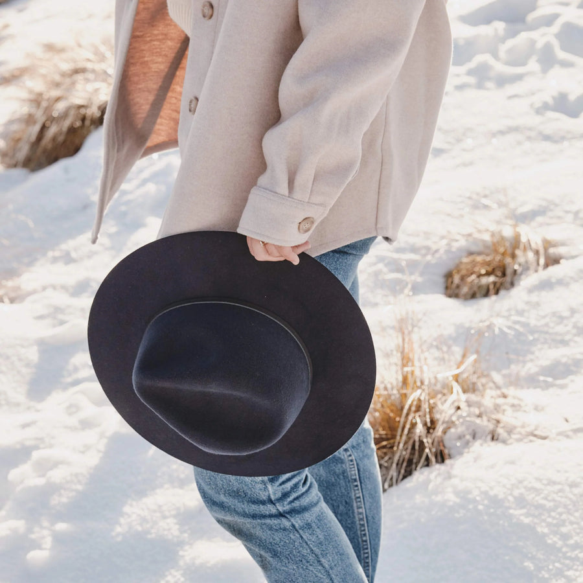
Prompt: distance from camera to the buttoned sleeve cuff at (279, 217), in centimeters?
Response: 126.3

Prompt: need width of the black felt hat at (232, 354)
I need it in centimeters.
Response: 38.5

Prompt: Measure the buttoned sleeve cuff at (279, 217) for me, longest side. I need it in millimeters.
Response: 102

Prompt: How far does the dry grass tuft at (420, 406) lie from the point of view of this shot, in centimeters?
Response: 209.3

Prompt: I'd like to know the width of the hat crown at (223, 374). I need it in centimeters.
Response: 19.1

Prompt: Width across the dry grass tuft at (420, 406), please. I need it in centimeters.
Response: 36.3

